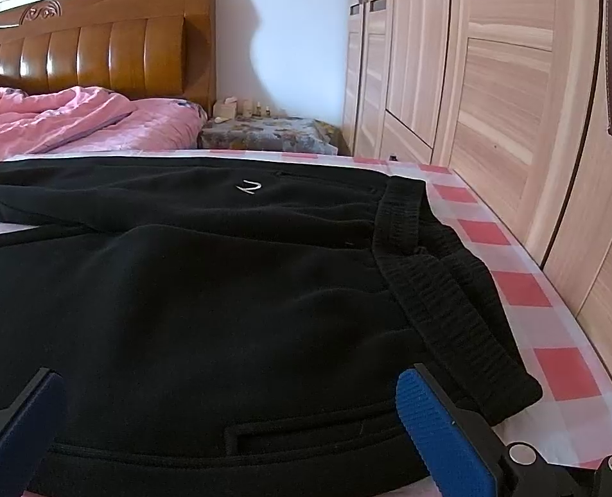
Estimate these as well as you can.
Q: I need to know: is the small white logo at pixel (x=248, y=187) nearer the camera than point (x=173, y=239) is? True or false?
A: false
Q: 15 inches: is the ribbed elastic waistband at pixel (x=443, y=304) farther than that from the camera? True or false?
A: false
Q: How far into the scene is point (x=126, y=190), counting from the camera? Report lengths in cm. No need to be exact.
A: 38 centimeters
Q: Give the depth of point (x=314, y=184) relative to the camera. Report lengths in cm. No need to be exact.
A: 47 centimeters
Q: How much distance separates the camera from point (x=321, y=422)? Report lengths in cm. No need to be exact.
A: 20 centimeters
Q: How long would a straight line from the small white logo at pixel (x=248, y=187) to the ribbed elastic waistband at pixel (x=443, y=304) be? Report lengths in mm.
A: 274 millimeters
